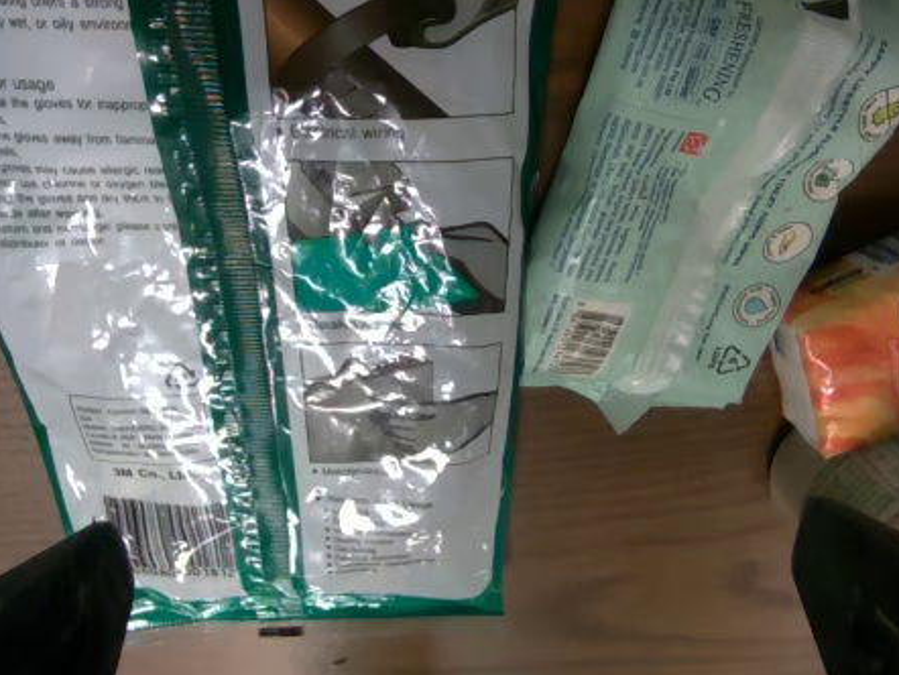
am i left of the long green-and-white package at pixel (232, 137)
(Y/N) N.
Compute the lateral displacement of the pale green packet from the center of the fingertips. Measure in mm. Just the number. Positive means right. 59
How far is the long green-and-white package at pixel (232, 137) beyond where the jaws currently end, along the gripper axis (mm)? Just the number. 68
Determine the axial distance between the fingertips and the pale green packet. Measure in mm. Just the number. 82
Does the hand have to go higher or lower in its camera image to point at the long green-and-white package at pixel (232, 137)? up
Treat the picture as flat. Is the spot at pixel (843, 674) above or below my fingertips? Below.
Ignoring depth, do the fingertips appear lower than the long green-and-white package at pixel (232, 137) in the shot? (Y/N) Y.
